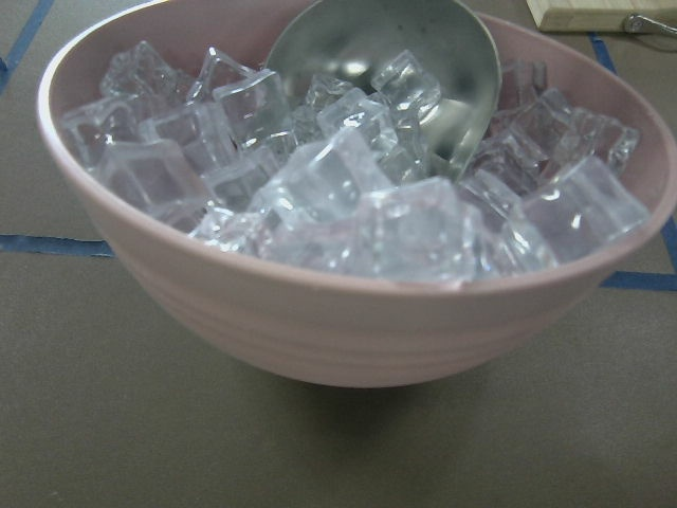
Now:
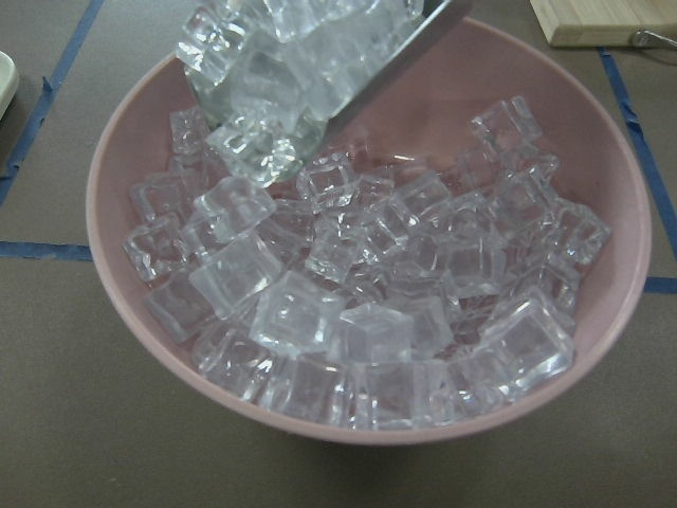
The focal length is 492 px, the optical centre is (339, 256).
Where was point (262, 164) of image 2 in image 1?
moved
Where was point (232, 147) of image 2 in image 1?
moved
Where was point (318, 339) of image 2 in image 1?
moved
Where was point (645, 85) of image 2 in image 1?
[638, 71]
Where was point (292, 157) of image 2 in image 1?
moved
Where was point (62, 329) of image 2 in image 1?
[7, 327]
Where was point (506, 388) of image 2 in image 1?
moved
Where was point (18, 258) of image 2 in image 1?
out of view
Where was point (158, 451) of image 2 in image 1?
[106, 461]
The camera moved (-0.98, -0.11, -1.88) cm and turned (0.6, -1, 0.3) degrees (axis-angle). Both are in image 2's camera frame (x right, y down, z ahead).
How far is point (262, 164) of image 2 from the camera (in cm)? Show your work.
Match in image 1: it moved, so can't triangulate
Depth: about 17.0 cm
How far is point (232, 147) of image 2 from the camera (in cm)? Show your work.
Match in image 1: it moved, so can't triangulate
Depth: about 17.1 cm
